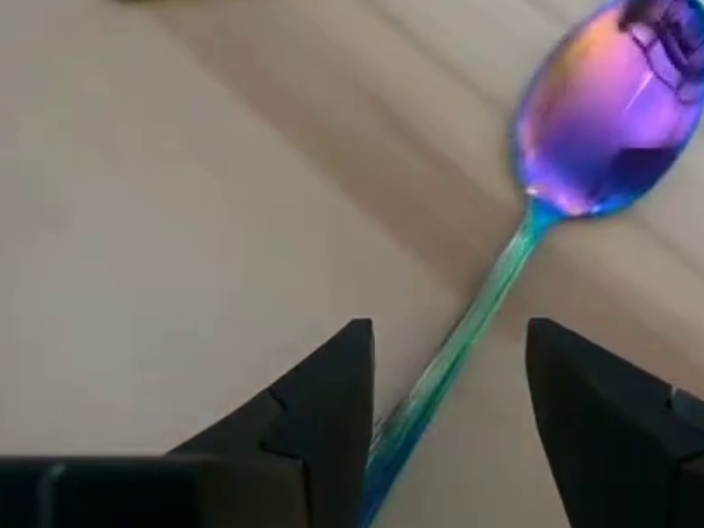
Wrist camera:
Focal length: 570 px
> gripper pushed 4 inches where it points... still short of the iridescent purple-blue spoon @ (619, 74)? Answer yes or no.
No.
> If I want the fingers aimed exactly at the iridescent purple-blue spoon @ (619, 74), how do I shift them without going forward? No need to be exact. Answer in a sentence.
To aim the arm at the iridescent purple-blue spoon @ (619, 74), jog it 2 inches to the right and 2 inches up.
